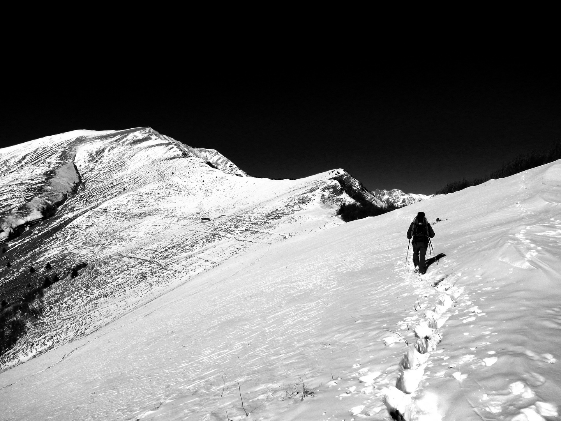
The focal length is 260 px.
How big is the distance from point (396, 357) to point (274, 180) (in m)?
59.9

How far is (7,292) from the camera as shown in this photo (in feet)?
106

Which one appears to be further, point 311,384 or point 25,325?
point 25,325

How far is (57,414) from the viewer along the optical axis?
9047 mm

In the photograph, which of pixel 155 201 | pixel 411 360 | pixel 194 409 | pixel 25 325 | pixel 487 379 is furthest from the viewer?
pixel 155 201

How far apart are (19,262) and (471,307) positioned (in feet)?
185

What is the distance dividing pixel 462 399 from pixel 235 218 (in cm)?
4180

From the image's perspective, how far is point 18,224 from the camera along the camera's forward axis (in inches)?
2021

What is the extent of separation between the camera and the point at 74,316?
2645 cm

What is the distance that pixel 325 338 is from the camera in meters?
6.96

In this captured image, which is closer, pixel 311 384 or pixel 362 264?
pixel 311 384

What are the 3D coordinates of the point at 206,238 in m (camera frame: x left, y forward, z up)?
(11.17, 38.50, -4.25)

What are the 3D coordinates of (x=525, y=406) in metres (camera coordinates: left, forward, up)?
(-2.82, 2.94, -2.25)

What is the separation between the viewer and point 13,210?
5344 centimetres

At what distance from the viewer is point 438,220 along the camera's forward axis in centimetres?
1794

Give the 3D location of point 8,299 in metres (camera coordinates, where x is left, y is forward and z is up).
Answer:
(33.04, 31.05, -10.81)

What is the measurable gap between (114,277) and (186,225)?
14049 mm

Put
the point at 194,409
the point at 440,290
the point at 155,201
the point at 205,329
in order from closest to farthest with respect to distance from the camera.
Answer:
the point at 194,409, the point at 440,290, the point at 205,329, the point at 155,201

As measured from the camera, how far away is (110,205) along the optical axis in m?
51.7

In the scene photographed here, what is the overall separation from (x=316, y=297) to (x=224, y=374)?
5.45 meters

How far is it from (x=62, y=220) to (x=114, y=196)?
10.3 metres

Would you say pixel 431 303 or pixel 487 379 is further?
pixel 431 303

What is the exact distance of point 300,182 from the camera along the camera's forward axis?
5797 cm
